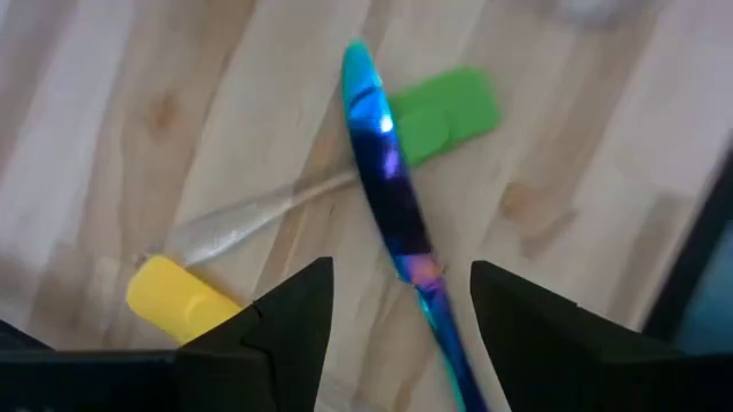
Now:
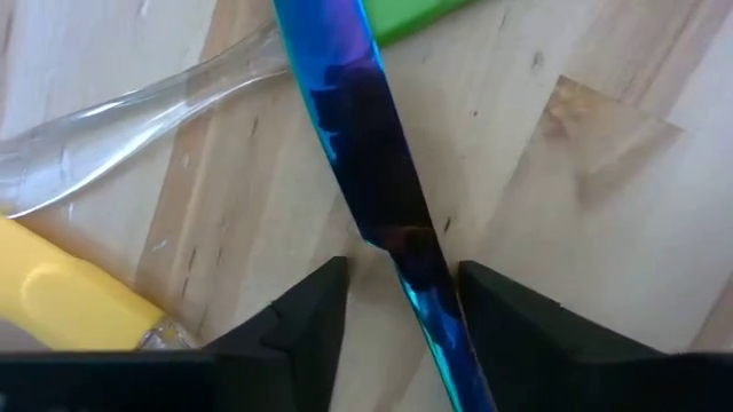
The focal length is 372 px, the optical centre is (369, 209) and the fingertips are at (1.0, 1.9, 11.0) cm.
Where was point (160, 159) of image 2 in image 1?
[273, 230]
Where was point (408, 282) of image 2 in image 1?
[424, 299]
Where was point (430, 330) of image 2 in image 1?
[437, 333]
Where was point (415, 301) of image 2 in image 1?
[428, 314]
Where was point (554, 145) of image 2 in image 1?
[506, 222]
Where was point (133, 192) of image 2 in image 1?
[255, 250]
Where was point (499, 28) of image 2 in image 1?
[474, 156]
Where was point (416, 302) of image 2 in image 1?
[429, 315]
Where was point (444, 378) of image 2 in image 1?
[447, 369]
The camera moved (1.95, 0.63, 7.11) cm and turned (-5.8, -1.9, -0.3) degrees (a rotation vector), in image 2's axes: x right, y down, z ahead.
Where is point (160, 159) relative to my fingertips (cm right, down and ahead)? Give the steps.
Match in image 1: (273, 230)
Lens distortion: small
With the camera's turn undone = (273, 230) rotated by (5.8, 1.9, 0.3) degrees = (286, 192)
Shift in x = 286 - 160 = 126 px
Pixels from centre = 286 - 369 = -83 px
Depth = (focal length * move right - pixels from centre * move ahead) / shift = (372 * 1.95 - (-83) * 7.11) / 126 = (725.4 - (-590.13)) / 126 = 1315.53 / 126 = 10.4 cm
Right of the camera = (x - centre x) * depth / focal length = (160 - 369) * 10.4 / 372 = -5.8 cm
Down from the camera = (y - centre y) * depth / focal length = (159 - 209) * 10.4 / 372 = -1.4 cm
Offset = (right, down, depth) - fingertips = (-5.8, -1.4, 10.4) - (1.0, 1.9, 11.0) = (-6.8, -3.3, -0.6) cm
Between the fingers? no
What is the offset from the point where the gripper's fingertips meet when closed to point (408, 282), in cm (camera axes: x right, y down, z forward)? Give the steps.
Match in image 1: (424, 299)
Lens distortion: small
With the camera's turn undone = (424, 299) rotated by (5.8, 1.9, 0.3) degrees = (435, 261)
Shift in x = 435 - 408 = 27 px
Pixels from centre = 435 - 369 = 66 px
Depth = (focal length * move right - pixels from centre * move ahead) / shift = (372 * 1.95 - 66 * 7.11) / 27 = (725.4 - 469.26) / 27 = 256.14 / 27 = 9.5 cm
Right of the camera = (x - centre x) * depth / focal length = (408 - 369) * 9.5 / 372 = 1.0 cm
Down from the camera = (y - centre y) * depth / focal length = (282 - 209) * 9.5 / 372 = 1.9 cm
Offset = (right, down, depth) - fingertips = (1.0, 1.9, 9.5) - (1.0, 1.9, 11.0) = (0.0, 0.0, -1.5) cm
Between the fingers? yes
